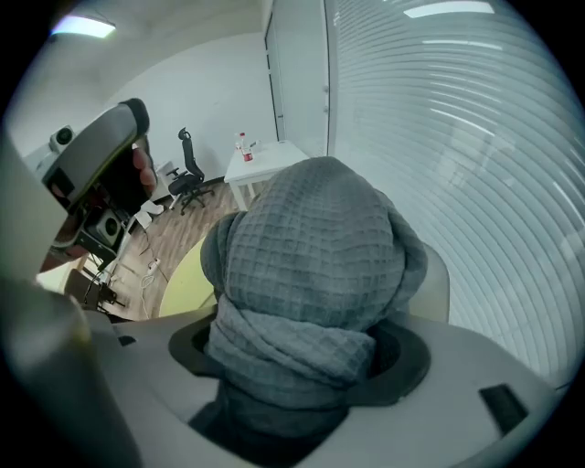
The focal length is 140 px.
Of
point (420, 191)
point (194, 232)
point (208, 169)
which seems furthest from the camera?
point (208, 169)

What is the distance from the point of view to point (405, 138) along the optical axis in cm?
26.3

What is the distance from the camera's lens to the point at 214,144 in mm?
2045

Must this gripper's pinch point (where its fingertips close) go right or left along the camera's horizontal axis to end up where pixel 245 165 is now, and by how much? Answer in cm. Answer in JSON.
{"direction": "left", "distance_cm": 34.2}

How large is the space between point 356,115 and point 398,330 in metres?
0.636

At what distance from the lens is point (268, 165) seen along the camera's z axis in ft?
2.855

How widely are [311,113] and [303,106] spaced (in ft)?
0.561

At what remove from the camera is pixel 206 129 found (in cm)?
180.9

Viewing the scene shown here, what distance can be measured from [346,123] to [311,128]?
1.268 ft

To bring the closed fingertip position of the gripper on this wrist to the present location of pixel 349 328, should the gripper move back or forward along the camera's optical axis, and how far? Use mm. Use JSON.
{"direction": "back", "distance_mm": 35}

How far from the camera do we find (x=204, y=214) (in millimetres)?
1896

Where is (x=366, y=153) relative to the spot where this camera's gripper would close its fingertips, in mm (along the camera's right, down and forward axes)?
(275, -358, 327)

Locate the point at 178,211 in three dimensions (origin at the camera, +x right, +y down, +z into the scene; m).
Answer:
(-2.045, -0.429, 2.043)

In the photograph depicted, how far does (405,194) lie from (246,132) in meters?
2.684

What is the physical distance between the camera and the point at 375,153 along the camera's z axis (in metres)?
0.391

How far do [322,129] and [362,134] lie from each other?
1.053ft

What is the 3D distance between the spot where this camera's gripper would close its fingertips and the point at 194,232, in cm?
205.3

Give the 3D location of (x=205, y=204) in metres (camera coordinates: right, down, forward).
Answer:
(-1.477, -0.526, 2.068)

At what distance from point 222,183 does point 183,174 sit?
3.105ft

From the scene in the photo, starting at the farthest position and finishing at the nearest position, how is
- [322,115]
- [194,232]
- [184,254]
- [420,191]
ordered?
[194,232], [184,254], [322,115], [420,191]

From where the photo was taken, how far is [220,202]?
2.054 m

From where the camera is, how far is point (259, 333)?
69 millimetres

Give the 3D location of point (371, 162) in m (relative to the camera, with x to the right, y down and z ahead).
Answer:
(0.280, -0.263, 0.425)

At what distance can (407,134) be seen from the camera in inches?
9.95

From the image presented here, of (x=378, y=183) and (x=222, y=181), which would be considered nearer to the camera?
(x=378, y=183)

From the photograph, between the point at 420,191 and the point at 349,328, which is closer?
the point at 349,328

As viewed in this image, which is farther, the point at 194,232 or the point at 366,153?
the point at 194,232
